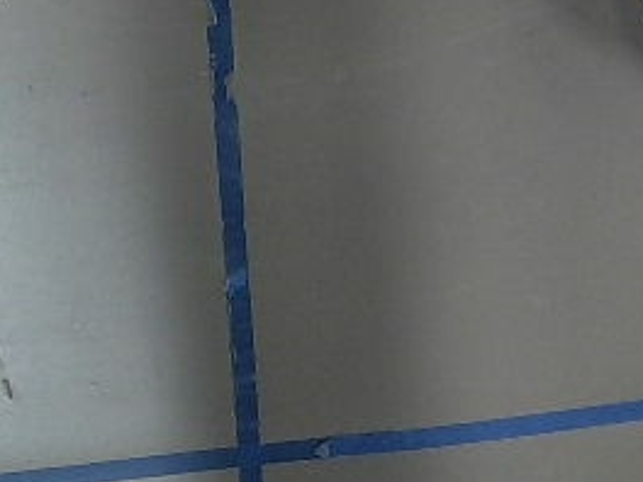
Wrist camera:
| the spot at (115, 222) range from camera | 18 inches |
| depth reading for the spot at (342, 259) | 19 inches |
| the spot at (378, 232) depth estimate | 19 inches |
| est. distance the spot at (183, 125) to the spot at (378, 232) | 4 inches |
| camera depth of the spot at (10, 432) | 19 inches |
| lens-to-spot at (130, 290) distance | 19 inches |
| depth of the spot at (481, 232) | 20 inches |
